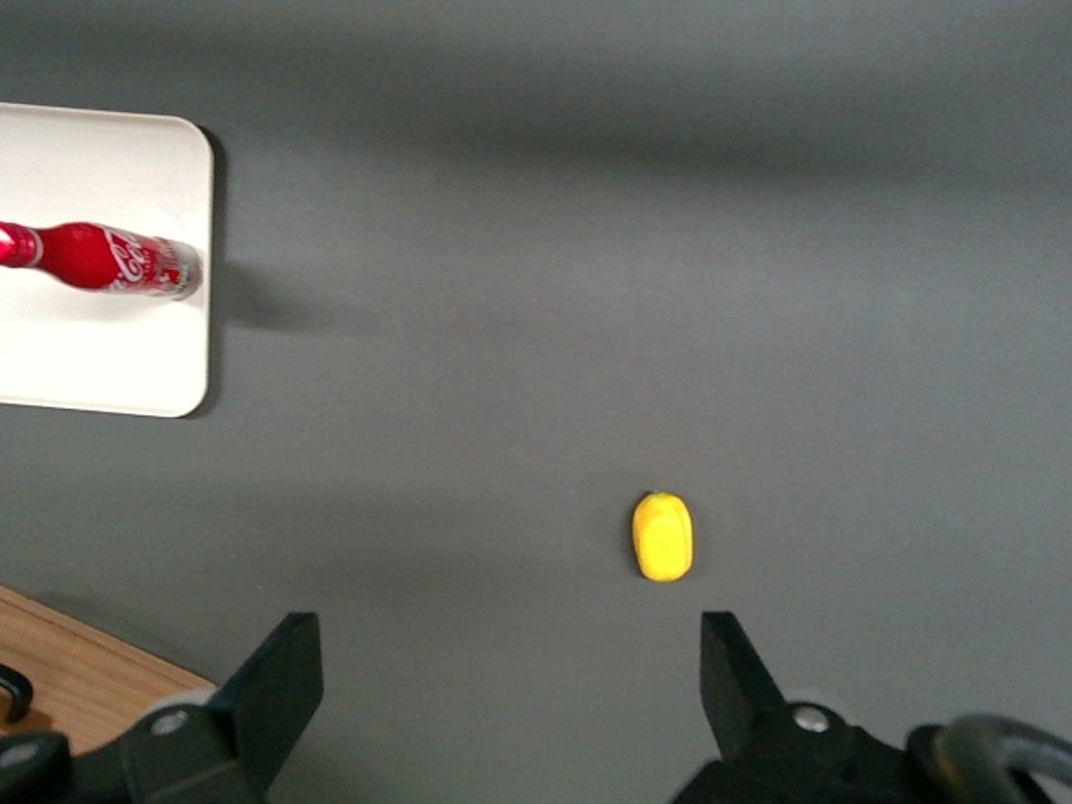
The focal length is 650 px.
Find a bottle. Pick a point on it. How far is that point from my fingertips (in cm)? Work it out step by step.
Where the fingertips would meet: at (503, 624), depth ≈ 15.5 cm
Bottle: at (111, 262), depth ≈ 46.6 cm
Ahead = object depth - fingertip depth = 46.6 - 15.5 = 31.1 cm
Right of the fingertips ≈ -30.5 cm
Down from the fingertips ≈ -15.6 cm
Straight-line distance = sqrt(ahead^2 + right^2 + down^2) = sqrt(31.1^2 + (-30.5)^2 + (-15.6)^2) = 46.3 cm
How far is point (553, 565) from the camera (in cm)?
60.4
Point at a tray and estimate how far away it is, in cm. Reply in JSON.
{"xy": [99, 352], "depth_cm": 58.9}
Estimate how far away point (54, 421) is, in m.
0.60
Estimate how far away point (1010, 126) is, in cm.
55.1
